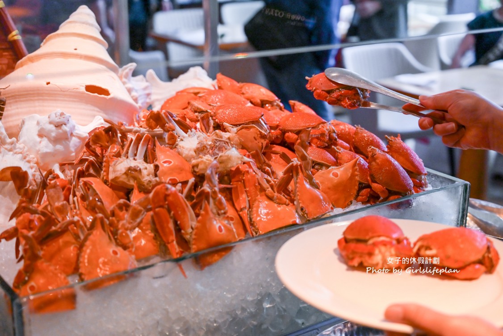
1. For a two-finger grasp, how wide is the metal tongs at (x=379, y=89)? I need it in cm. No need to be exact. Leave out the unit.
4
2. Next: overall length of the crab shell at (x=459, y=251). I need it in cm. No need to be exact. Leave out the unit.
9
